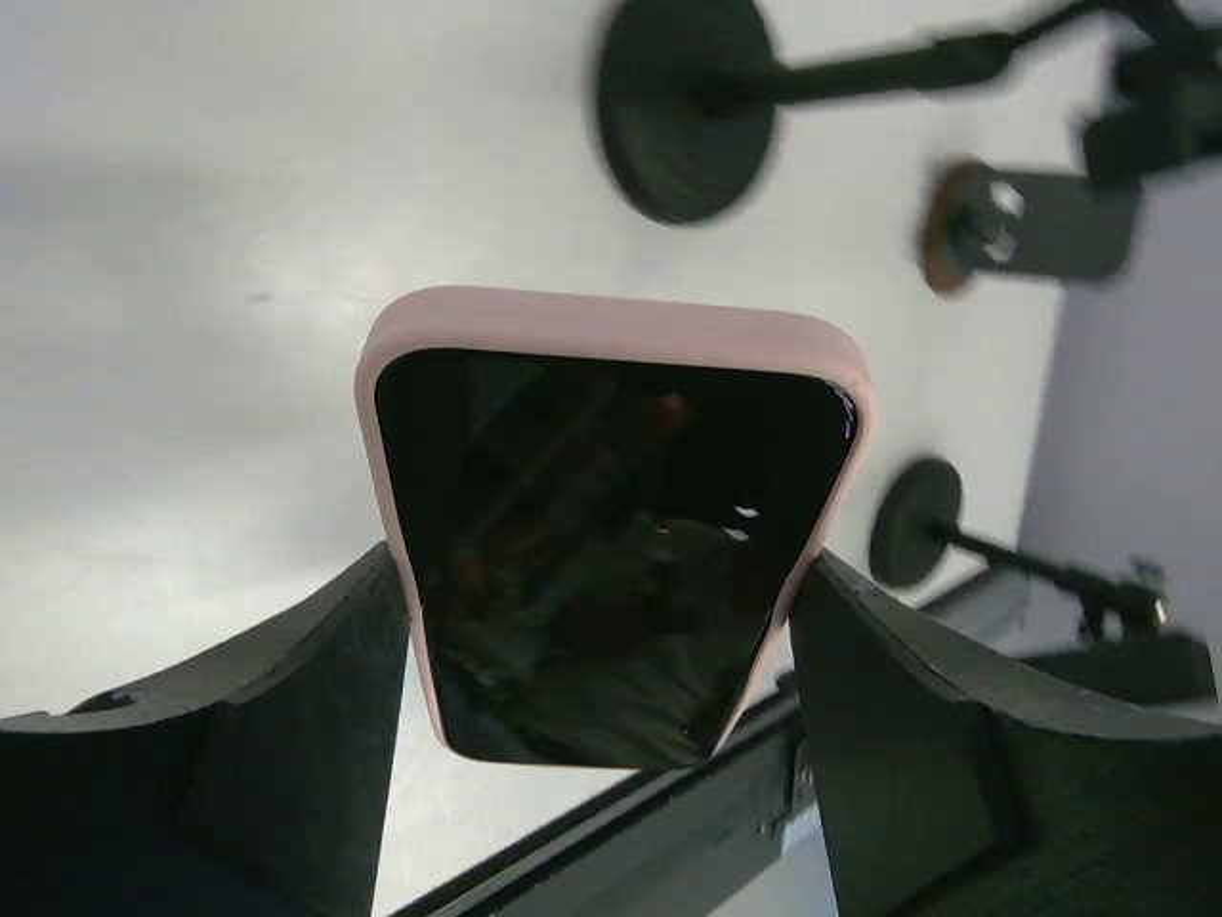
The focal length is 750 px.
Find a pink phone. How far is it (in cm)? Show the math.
Pixel: (613, 476)
Edge pixels: (382, 516), (818, 550)
Size in pixels = sqrt((818 - 382)**2 + (550 - 516)**2) = 437 px
Actual size ~ 7.4 cm
Depth = focal length * actual size / size in pixels = 750 * 7.4 / 437 = 12.7 cm
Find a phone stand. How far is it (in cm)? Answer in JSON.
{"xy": [1152, 663], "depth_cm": 22.3}
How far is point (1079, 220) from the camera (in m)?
0.460
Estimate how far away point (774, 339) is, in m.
0.102
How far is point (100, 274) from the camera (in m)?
0.227
